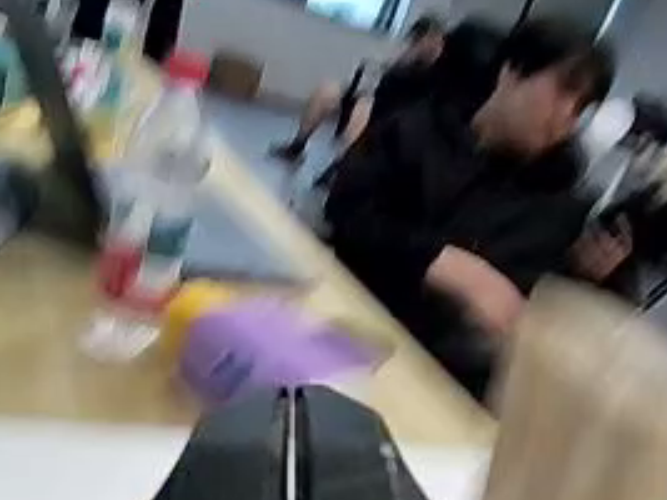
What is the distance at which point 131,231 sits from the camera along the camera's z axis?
0.591 metres

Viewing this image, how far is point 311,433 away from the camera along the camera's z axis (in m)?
0.076

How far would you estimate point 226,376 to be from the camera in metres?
0.513

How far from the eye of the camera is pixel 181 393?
526 mm

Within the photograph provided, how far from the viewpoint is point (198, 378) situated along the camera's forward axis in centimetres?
53.1

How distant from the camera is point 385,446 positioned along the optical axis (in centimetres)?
7.6

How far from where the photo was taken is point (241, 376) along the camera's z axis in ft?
1.657

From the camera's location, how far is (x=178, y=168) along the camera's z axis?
581 mm
